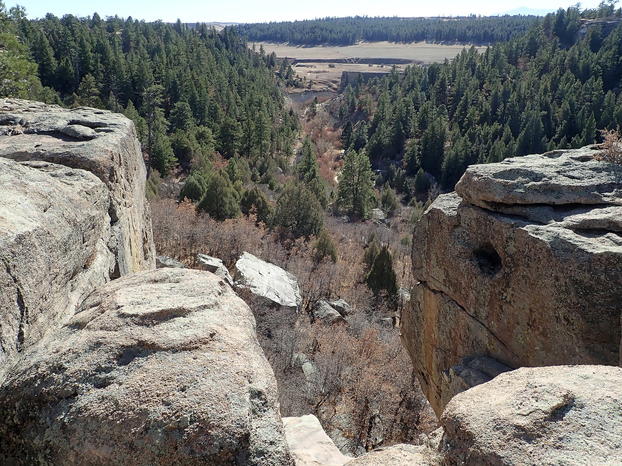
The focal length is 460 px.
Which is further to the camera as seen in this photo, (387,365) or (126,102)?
(126,102)

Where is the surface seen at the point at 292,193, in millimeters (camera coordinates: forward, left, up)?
(41504, 1637, 3537)

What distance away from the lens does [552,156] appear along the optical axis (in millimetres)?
9719

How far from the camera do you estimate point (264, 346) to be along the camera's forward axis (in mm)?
21440

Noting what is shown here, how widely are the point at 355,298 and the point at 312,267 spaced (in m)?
4.45

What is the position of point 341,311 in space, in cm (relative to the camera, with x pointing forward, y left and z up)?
(3106, -205, -532)

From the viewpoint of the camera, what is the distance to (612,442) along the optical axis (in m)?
3.49

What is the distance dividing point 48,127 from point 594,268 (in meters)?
10.1

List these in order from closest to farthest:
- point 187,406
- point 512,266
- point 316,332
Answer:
1. point 187,406
2. point 512,266
3. point 316,332

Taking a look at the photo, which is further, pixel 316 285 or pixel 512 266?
pixel 316 285

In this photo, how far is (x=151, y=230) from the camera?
12.4 meters

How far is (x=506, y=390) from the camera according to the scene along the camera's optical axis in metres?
4.42

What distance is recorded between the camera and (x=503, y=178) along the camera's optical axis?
8.52 meters

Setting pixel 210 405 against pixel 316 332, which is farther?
pixel 316 332

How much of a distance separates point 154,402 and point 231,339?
96 centimetres

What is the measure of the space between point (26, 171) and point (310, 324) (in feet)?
75.0

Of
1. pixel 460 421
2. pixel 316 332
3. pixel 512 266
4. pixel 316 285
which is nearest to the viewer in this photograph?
pixel 460 421

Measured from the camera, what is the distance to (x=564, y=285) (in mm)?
6989

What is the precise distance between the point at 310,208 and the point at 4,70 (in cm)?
2901

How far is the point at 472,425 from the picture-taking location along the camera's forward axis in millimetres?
4065

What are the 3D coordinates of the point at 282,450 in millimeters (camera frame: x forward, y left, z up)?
(3599, 224, -1706)

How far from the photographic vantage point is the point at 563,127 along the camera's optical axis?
78497 millimetres

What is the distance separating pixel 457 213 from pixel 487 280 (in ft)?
5.16
